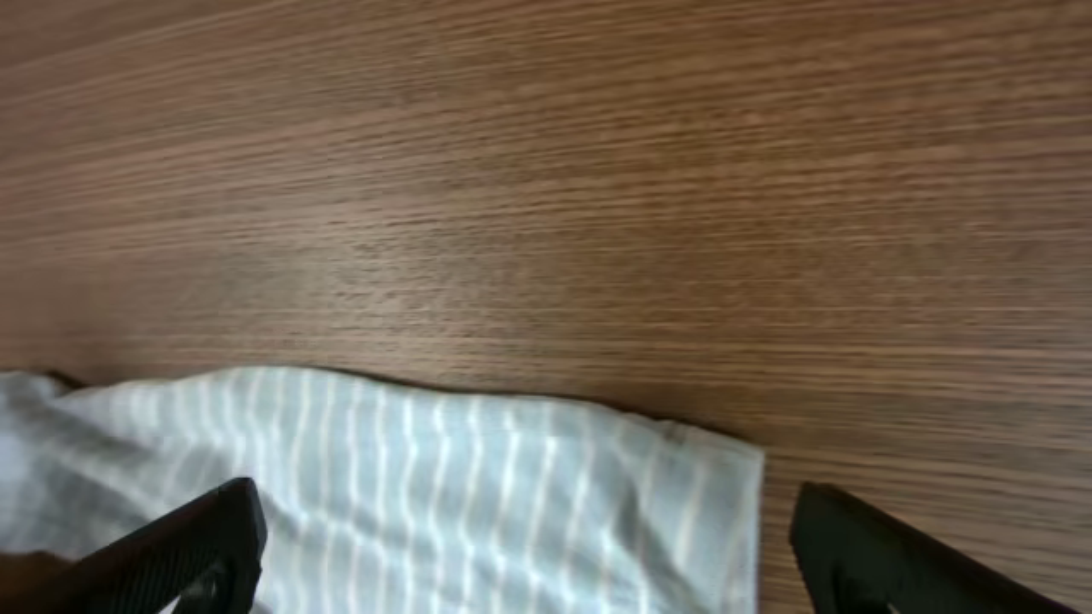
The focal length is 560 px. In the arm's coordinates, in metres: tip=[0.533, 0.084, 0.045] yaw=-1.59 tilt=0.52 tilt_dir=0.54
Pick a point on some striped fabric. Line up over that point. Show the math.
Striped fabric: at (456, 502)
Where the gripper would land: (599, 439)
Offset right in the image ≈ -0.043 m
Offset up in the image ≈ -0.022 m
Image right, in the arm's axes = (cos(yaw), sin(yaw)) = (cos(-1.59), sin(-1.59)) = (-0.019, -1.000)
Image up, in the arm's axes = (-sin(yaw), cos(yaw)) = (1.000, -0.019)
Move = offset right * image right + offset up * image up = -0.043 * (-0.019, -1.000) + (-0.022) * (1.000, -0.019) = (-0.021, 0.043) m
New position = tip + move = (0.533, 0.084) + (-0.021, 0.043) = (0.512, 0.127) m
Distance to move = sqrt((-0.021)^2 + 0.043^2) = 0.048 m
Already lined up (within 0.02 m)? 0.048 >= 0.02, so no
